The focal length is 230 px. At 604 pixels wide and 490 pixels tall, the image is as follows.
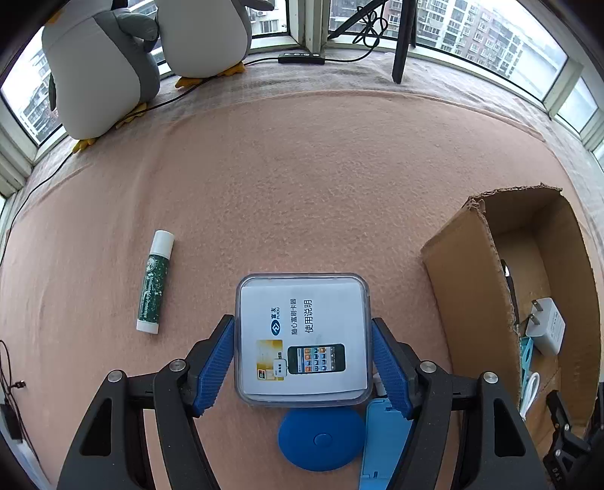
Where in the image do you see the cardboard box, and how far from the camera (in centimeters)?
(472,287), 9.5 centimeters

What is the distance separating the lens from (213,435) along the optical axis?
10.8 centimetres

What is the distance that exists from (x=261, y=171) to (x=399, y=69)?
261 millimetres

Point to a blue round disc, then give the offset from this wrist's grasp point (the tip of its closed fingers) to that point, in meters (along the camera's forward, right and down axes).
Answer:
(321, 439), offset (-0.032, 0.010, 0.066)

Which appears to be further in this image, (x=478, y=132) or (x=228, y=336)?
(x=478, y=132)

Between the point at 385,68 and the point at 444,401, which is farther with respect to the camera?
the point at 385,68

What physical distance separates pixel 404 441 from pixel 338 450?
0.129 ft

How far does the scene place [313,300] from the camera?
10.9 centimetres

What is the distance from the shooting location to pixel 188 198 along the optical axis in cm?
16.5

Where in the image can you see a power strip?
[301,57]

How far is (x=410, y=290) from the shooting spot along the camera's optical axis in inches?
5.54

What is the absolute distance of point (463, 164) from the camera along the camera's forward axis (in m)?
0.184

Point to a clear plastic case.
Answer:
(302, 339)

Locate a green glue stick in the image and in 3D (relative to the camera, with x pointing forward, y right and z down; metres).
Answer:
(155, 283), at (0.129, -0.096, 0.017)

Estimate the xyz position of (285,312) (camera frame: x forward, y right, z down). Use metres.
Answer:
(0.107, -0.009, 0.026)

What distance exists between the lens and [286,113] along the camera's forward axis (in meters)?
0.201

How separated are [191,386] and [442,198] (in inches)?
8.25

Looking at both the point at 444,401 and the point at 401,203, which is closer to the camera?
the point at 444,401

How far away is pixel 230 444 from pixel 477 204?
194 millimetres

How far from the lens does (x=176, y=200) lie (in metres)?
0.165

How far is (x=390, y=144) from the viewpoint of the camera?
0.613ft

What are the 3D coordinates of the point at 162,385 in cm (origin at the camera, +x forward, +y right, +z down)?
(5.9, -4.7, 4.3)
